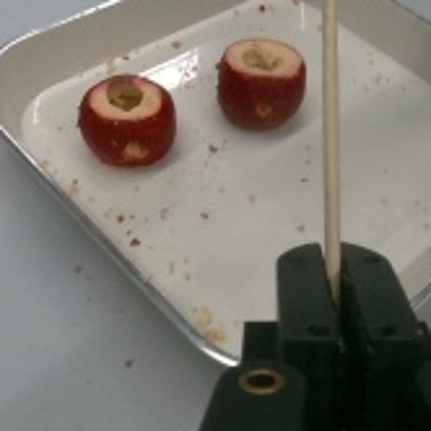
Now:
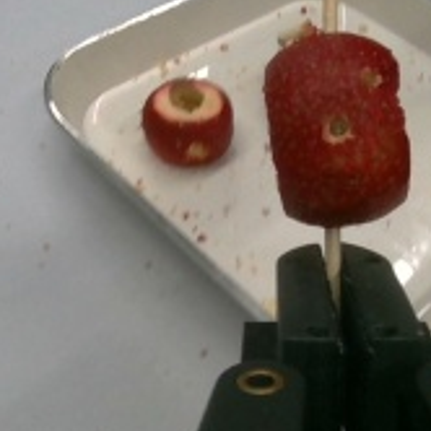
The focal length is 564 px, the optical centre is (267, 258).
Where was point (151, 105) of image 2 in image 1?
[88, 102]
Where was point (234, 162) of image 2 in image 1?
[176, 163]
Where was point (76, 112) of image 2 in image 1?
[13, 109]
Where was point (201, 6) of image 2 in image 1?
[151, 1]
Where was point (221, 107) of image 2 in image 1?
[161, 106]
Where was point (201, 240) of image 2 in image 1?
[135, 243]
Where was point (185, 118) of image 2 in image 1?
[121, 116]
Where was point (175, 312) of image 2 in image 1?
[102, 320]
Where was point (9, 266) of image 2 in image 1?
out of view
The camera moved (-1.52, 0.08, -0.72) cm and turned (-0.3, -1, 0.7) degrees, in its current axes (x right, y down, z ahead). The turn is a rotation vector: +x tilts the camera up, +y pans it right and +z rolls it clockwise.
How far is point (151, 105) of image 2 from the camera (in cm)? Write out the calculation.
Same point in image 1: (88, 102)
Lens distortion: small
With the camera's turn undone = (88, 102) rotated by (0.3, 1, -0.7) degrees = (97, 102)
Disparity in x = 97 − 151 = -54 px
Pixels from centre = 97 − 267 = -170 px
Depth = (focal length × move right − pixels from centre × move ahead) / disparity = (564 × (-1.52) − (-170) × (-0.72)) / (-54) = (-857.28 − 122.4) / (-54) = -979.68 / (-54) = 18.1 cm
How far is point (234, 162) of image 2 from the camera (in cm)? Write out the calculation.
Same point in image 1: (176, 163)
Lens distortion: small
With the camera's turn undone = (176, 163) rotated by (0.3, 1, -0.7) degrees = (185, 161)
Disparity in x = 185 − 234 = -49 px
Pixels from centre = 185 − 267 = -82 px
Depth = (focal length × move right − pixels from centre × move ahead) / disparity = (564 × (-1.52) − (-82) × (-0.72)) / (-49) = (-857.28 − 59.04) / (-49) = -916.32 / (-49) = 18.7 cm
